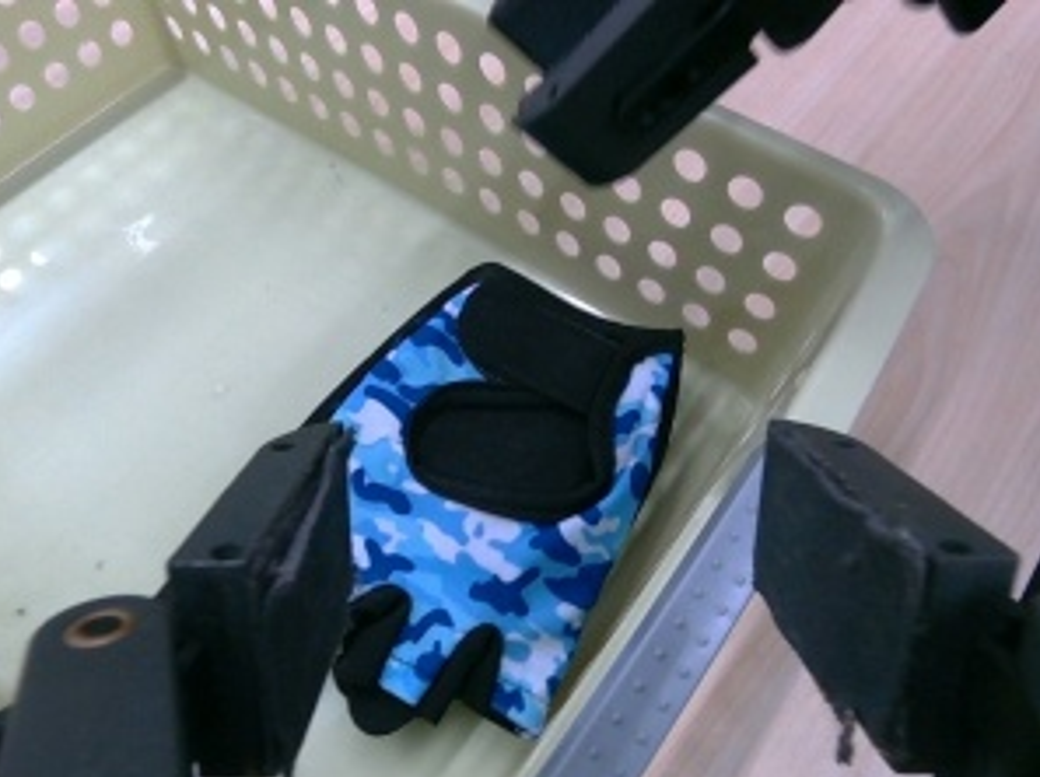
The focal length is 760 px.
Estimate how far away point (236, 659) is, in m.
0.070
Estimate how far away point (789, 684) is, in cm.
19.2
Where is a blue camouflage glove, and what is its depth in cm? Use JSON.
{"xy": [505, 411], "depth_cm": 20.8}
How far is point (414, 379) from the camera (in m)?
0.208
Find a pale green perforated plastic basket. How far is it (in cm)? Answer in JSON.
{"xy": [117, 218], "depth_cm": 26.8}
